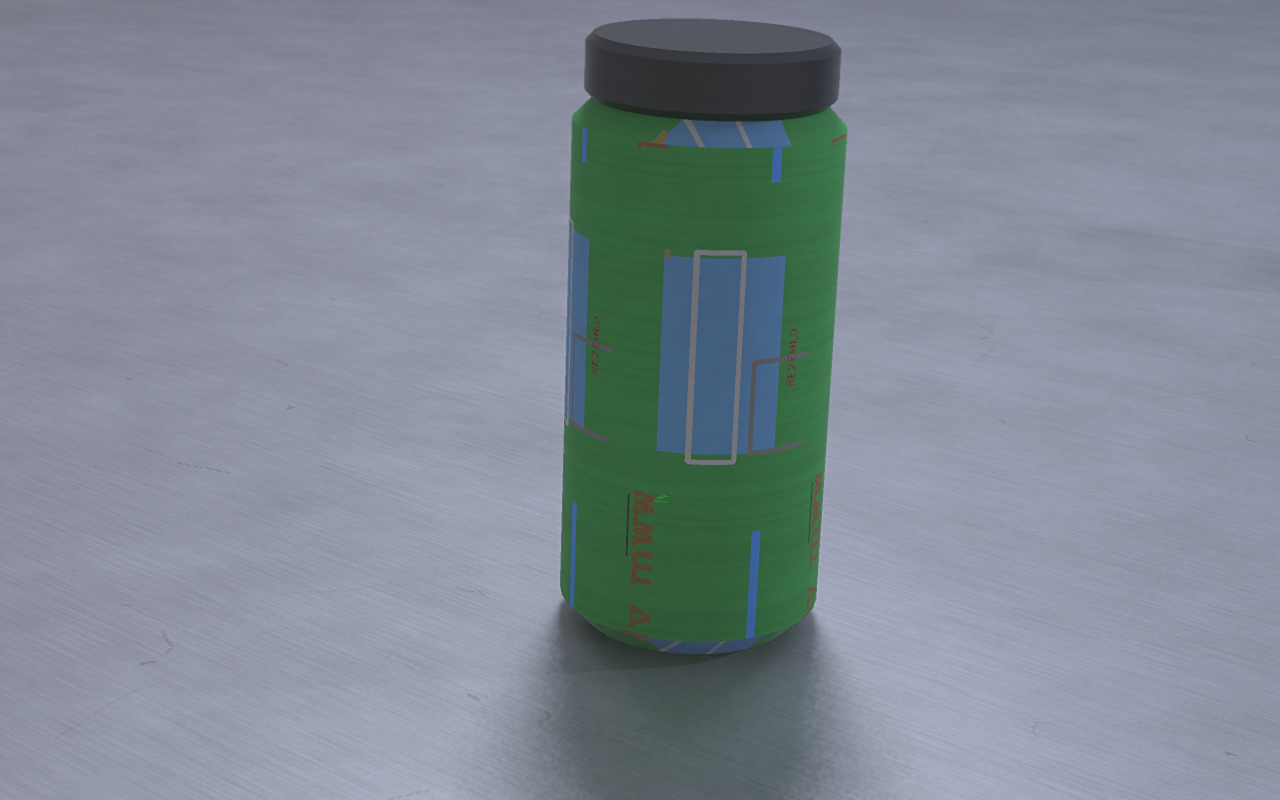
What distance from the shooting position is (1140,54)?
4.885ft

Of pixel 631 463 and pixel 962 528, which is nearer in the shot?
pixel 631 463

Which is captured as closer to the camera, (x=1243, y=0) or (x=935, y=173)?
(x=935, y=173)

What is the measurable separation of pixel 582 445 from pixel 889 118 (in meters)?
0.75

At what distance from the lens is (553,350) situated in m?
0.73

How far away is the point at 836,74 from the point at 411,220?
469 millimetres

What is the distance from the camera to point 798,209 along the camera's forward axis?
46.5 cm

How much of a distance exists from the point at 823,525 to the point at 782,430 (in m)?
0.11

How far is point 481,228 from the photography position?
2.975 feet

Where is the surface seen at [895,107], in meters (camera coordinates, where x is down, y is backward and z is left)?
(-0.175, -1.240, -0.153)

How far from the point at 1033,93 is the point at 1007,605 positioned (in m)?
0.83

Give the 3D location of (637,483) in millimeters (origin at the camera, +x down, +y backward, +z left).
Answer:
(19, -481, 1)

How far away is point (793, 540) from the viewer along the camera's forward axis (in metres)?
0.49

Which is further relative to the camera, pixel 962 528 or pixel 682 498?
pixel 962 528

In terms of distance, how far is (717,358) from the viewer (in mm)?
469

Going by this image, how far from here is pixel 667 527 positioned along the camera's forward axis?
18.97 inches

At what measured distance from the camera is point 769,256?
0.46 meters
